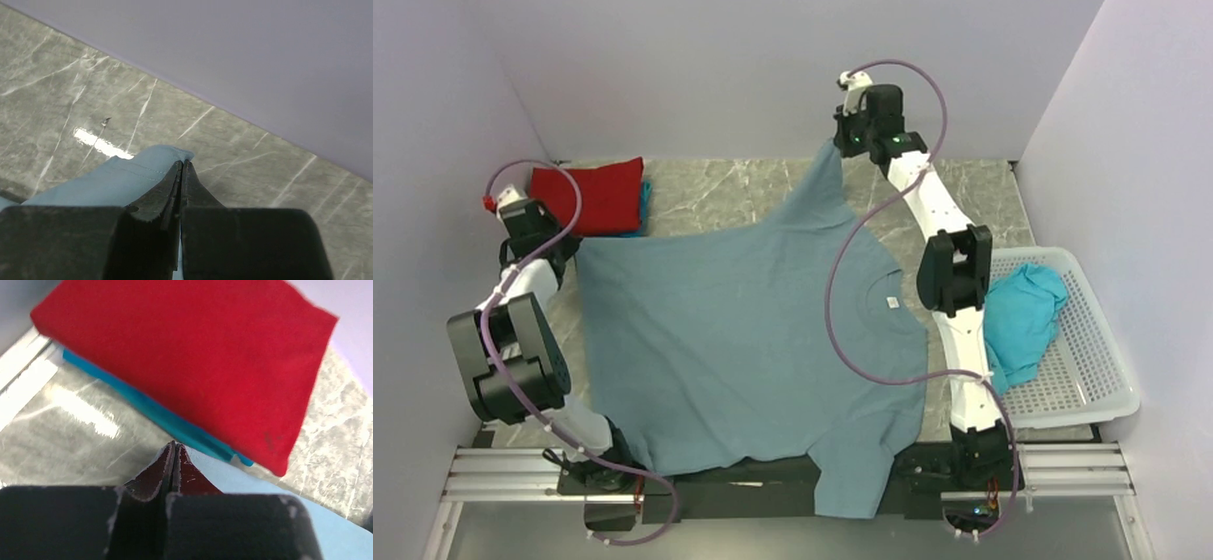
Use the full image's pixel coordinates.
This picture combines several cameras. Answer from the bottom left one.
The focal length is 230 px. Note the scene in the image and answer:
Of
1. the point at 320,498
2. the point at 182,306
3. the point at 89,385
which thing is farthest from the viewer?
the point at 320,498

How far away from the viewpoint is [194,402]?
0.180m

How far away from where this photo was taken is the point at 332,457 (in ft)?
1.220

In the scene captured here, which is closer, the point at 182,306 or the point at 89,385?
the point at 182,306

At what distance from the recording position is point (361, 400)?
0.413 m

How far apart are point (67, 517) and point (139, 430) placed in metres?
0.213

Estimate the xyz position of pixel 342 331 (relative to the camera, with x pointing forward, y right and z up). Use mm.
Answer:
(361, 251, 145)

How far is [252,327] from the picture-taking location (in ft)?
0.699

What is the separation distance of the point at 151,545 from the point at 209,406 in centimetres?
13.3

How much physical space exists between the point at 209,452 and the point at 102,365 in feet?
0.479

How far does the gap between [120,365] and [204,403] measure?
6.9cm

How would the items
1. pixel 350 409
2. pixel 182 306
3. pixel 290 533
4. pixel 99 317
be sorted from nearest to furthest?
pixel 290 533
pixel 99 317
pixel 182 306
pixel 350 409

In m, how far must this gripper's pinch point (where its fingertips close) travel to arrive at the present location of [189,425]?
0.081

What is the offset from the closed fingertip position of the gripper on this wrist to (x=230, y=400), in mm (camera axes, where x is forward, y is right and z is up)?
(40, 43, 35)

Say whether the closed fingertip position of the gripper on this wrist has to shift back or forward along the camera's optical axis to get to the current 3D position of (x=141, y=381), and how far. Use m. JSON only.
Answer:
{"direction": "forward", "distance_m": 0.022}

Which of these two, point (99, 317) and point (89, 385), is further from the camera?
point (89, 385)

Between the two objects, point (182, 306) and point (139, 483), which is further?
point (182, 306)

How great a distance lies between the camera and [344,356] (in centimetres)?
39.5

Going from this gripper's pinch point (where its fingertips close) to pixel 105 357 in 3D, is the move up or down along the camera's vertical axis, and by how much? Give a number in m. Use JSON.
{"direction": "up", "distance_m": 0.063}

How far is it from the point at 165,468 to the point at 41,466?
0.161 m

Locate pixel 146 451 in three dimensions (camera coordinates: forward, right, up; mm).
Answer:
(243, -42, -32)

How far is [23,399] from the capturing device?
20.3cm

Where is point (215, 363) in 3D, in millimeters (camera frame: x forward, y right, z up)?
(188, 24, 47)

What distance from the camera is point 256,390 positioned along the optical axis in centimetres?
20.3

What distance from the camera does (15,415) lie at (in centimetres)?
19.6

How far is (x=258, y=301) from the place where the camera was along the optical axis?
22.6cm

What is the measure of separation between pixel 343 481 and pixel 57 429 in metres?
0.433
